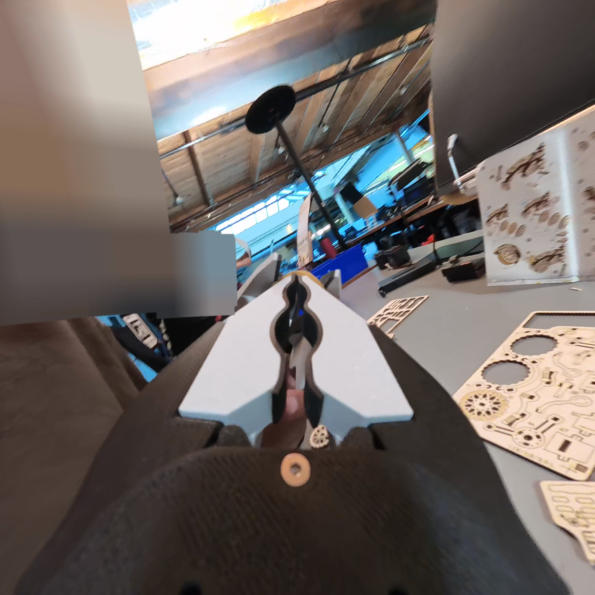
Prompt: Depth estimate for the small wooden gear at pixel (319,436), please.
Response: roughly 27.1 cm

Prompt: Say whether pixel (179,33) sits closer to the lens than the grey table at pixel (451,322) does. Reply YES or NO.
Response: NO

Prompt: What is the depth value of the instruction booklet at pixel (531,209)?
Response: roughly 29.1 cm

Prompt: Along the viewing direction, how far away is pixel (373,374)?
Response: roughly 7.5 cm

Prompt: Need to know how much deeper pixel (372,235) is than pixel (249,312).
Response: roughly 296.0 cm

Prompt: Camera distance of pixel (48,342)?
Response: roughly 20.3 cm

